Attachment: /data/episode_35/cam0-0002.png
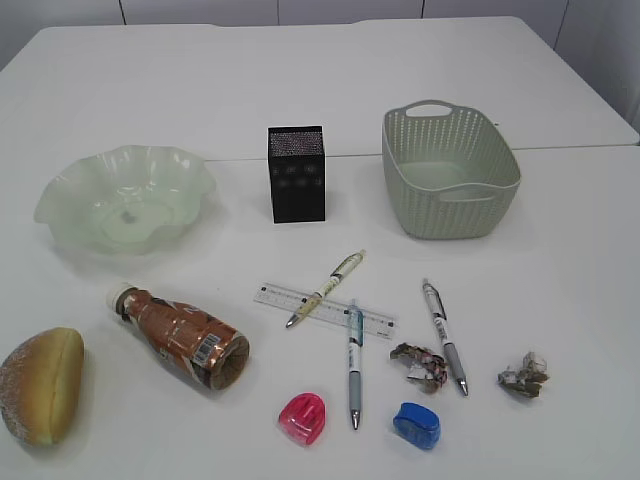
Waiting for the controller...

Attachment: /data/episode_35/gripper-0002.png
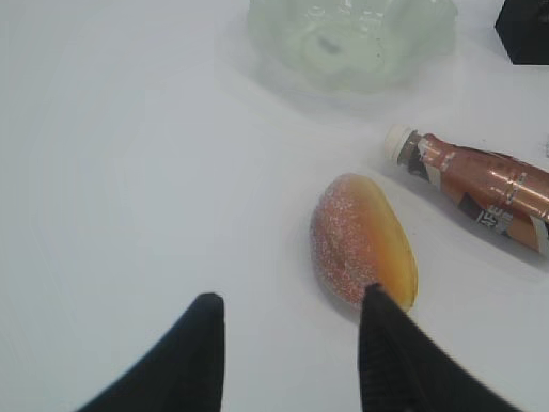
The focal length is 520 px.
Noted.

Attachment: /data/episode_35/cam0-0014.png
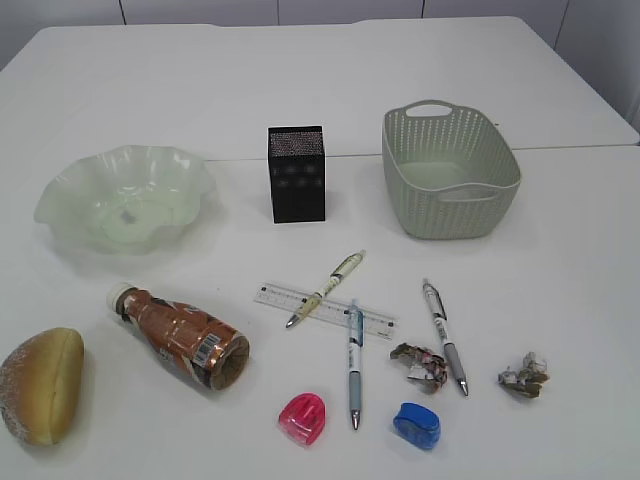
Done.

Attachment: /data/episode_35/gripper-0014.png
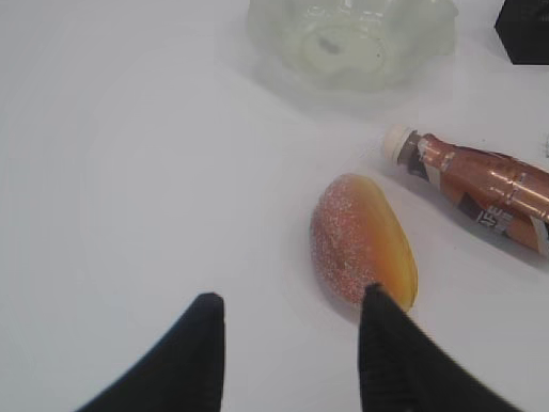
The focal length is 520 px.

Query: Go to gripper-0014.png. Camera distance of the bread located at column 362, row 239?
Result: I'd say 34.8 centimetres.
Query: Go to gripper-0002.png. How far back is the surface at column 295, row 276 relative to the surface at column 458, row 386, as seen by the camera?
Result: Roughly 31.9 centimetres farther from the camera.
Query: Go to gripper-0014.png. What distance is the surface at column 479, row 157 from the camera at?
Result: Maybe 41.0 centimetres.
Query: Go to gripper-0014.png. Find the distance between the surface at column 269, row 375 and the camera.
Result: Maybe 35.5 centimetres.
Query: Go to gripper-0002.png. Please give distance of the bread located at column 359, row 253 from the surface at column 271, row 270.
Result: Looks like 8.3 centimetres.
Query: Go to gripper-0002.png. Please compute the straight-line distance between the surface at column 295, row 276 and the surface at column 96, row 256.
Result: roughly 15.2 centimetres
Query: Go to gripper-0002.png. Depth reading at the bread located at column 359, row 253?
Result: It's 34.5 centimetres away.
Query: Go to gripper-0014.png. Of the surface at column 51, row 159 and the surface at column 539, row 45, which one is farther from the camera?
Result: The surface at column 539, row 45 is the more distant one.
